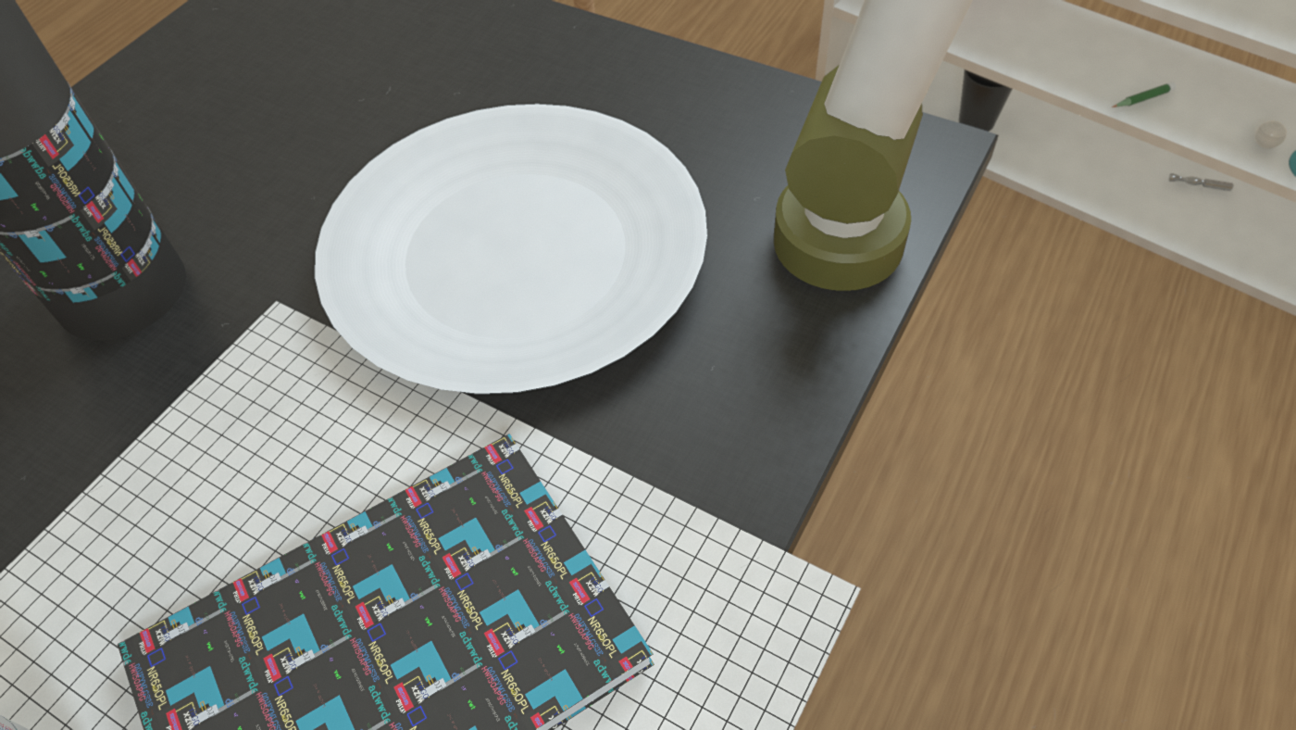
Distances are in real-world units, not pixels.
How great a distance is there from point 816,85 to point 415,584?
0.498 m

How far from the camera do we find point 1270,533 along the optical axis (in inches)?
46.76

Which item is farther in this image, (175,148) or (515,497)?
(175,148)

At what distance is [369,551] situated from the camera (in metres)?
0.529

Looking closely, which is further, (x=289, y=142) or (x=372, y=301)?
(x=289, y=142)

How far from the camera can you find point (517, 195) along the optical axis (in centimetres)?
70.9

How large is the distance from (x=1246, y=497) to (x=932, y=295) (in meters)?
0.476

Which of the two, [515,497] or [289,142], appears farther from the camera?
[289,142]

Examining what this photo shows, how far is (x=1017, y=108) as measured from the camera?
1637mm

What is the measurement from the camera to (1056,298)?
1416mm

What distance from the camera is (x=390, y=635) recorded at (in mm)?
501

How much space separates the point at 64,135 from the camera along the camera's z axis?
1.801 feet

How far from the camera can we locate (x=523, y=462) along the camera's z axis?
1.832 feet

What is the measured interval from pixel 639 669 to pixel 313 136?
0.500 metres

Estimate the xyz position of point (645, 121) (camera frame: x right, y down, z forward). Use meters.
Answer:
(-0.002, -0.190, 0.757)

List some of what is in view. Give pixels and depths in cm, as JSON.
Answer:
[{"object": "book", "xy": [403, 621], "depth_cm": 50.5}]

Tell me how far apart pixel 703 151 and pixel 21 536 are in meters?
0.513

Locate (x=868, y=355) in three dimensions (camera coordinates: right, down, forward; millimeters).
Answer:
(140, -6, 616)
